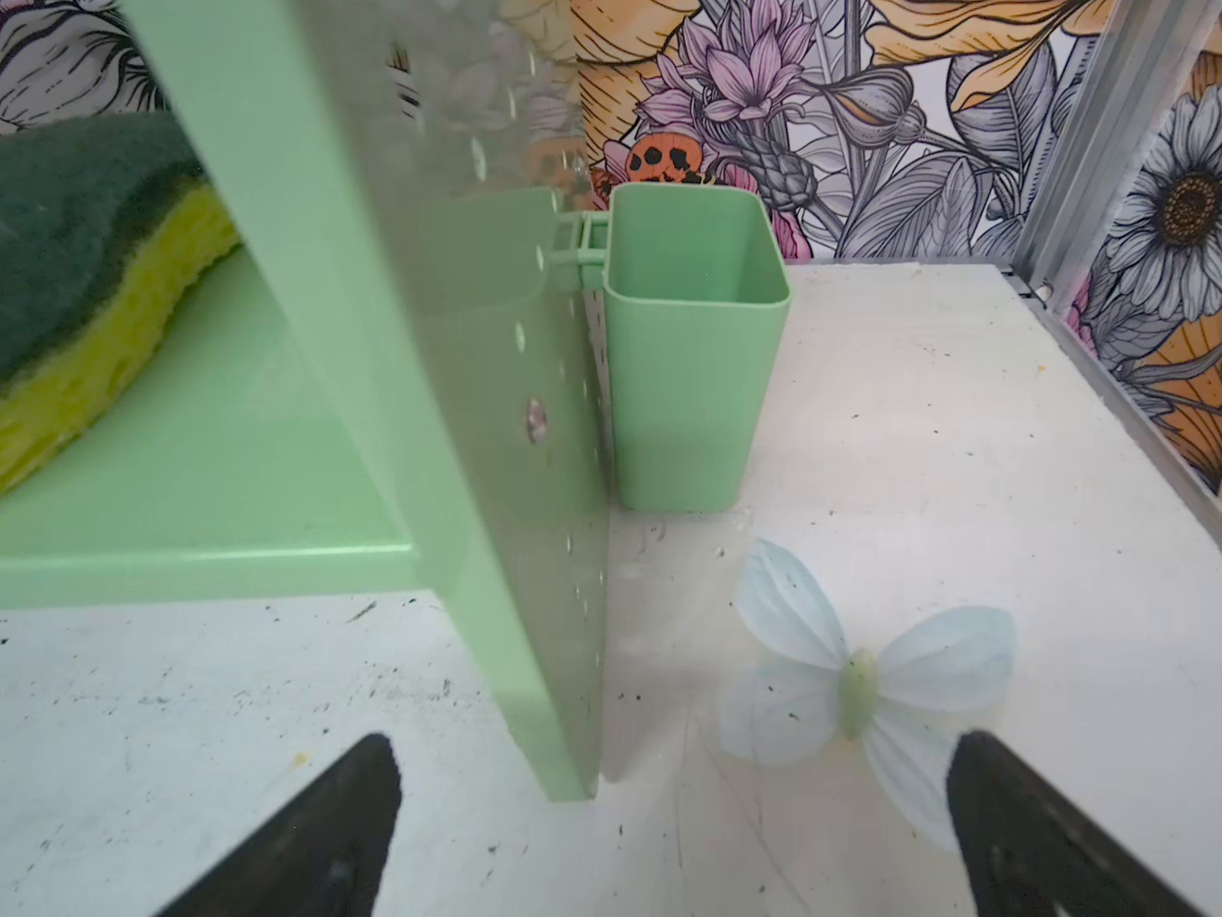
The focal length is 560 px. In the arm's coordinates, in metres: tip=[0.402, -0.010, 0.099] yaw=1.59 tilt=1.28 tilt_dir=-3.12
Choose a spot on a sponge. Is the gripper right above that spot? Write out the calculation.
Sponge: at (54, 233)
Spot straight below the gripper: (674, 895)
Gap right in the picture ≈ -0.111 m
Gap up in the picture ≈ 0.067 m
Picture right, in the arm's axes = (cos(yaw), sin(yaw)) = (cos(1.59), sin(1.59)) = (-0.019, 1.000)
Picture up, in the arm's axes = (-sin(yaw), cos(yaw)) = (-1.000, -0.019)
Move = gap right * picture right + gap up * picture up = -0.111 * (-0.019, 1.000) + 0.067 * (-1.000, -0.019) = (-0.065, -0.112) m
Goal = tip + move = (0.402, -0.010) + (-0.065, -0.112) = (0.337, -0.122) m
Distance to move = sqrt((-0.065)^2 + (-0.112)^2) = 0.129 m
Lined up (within 0.02 m)? 0.129 >= 0.02, so no
